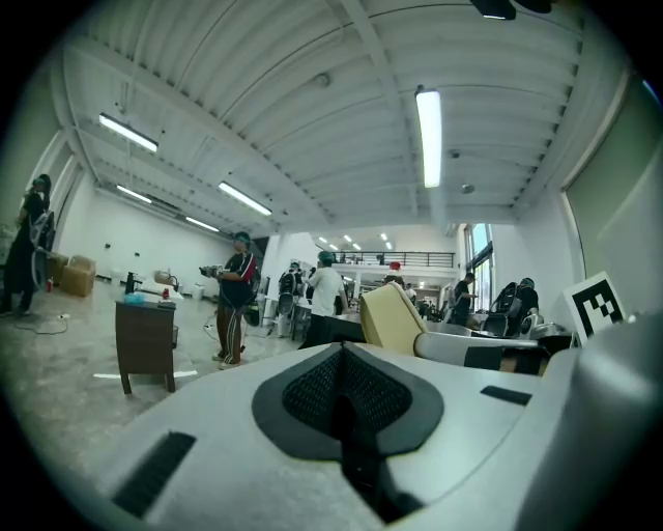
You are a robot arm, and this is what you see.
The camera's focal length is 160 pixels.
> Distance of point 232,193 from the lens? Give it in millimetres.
2325 mm.
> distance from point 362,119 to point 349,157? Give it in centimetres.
My estimate is 56.5 cm.
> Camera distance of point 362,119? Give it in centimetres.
I'd estimate 127.6 cm.
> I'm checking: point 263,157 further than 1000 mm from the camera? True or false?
True.
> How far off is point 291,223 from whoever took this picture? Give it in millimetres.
It's 3991 mm away.
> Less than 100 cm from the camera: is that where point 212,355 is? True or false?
False.
